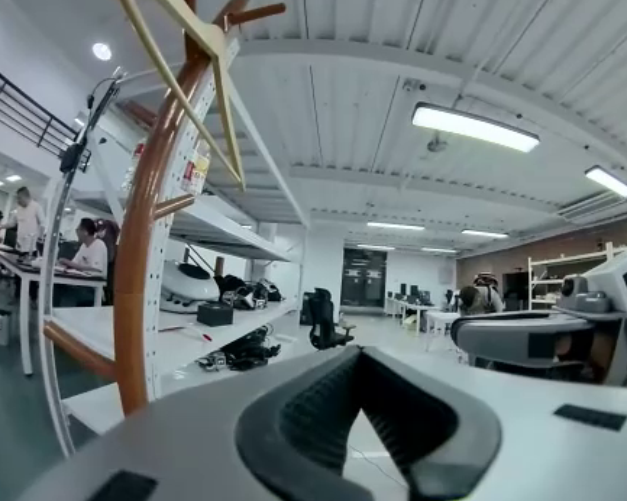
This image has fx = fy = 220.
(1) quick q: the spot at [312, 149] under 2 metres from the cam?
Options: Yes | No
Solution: No
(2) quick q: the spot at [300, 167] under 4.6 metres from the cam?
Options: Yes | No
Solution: Yes
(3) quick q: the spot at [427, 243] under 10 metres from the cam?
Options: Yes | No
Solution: Yes
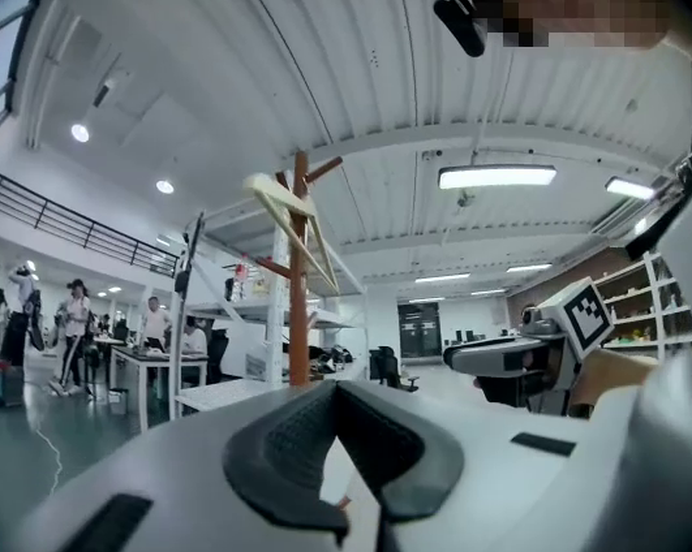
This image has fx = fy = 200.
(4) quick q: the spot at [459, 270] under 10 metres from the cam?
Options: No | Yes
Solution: Yes
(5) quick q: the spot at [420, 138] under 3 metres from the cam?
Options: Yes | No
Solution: Yes
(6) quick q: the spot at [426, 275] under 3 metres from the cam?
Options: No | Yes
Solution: No
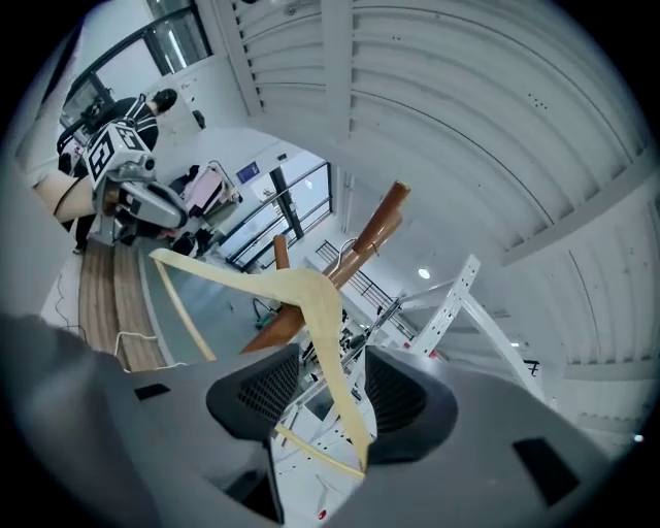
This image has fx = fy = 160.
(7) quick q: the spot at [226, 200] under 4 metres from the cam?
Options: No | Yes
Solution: Yes
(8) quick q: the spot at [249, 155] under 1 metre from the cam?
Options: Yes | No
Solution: No
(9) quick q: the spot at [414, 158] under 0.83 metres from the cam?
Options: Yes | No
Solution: No
